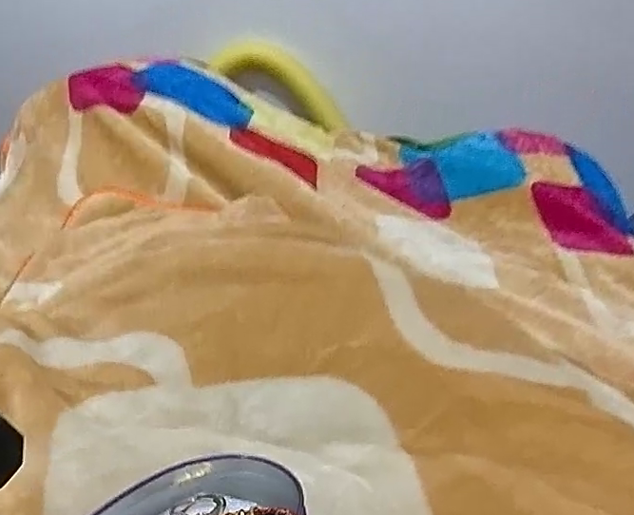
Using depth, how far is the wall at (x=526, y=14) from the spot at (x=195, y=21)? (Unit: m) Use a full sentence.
The 3D distance between the wall at (x=526, y=14) and the spot at (x=195, y=21) comes to 0.781 m.
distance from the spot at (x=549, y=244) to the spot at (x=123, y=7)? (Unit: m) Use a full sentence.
Measured in 3D, the distance from the spot at (x=549, y=244) to the spot at (x=123, y=7) is 1.224 m.
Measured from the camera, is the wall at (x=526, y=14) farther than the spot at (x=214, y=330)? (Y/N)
Y
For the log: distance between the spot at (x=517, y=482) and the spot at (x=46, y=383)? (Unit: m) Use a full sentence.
The Euclidean distance from the spot at (x=517, y=482) to the spot at (x=46, y=383) measures 0.236 m.
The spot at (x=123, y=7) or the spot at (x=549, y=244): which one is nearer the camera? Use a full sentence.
Depth-wise, of the spot at (x=123, y=7) and the spot at (x=549, y=244), the nearer is the spot at (x=549, y=244).
